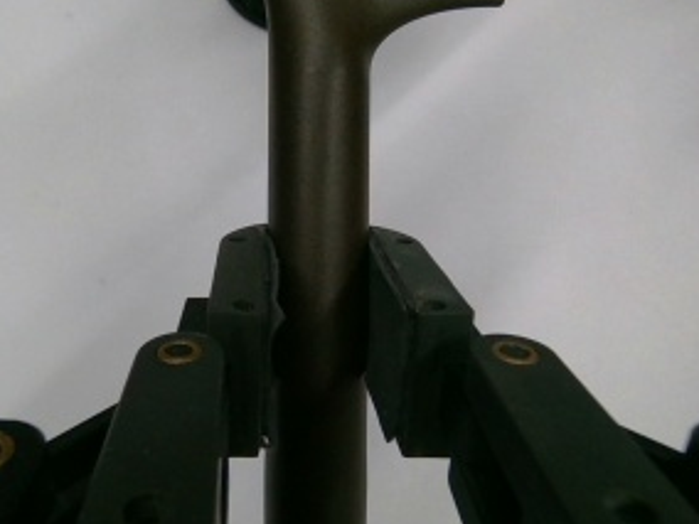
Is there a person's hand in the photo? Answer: No, there isn't.
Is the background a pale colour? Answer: Yes, it is pale.
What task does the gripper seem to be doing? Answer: Gripping a dark rod-like object.
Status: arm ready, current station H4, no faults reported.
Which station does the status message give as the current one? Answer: The current station is H4.
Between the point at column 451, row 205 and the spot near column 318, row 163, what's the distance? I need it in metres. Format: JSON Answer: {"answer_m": 0.162}
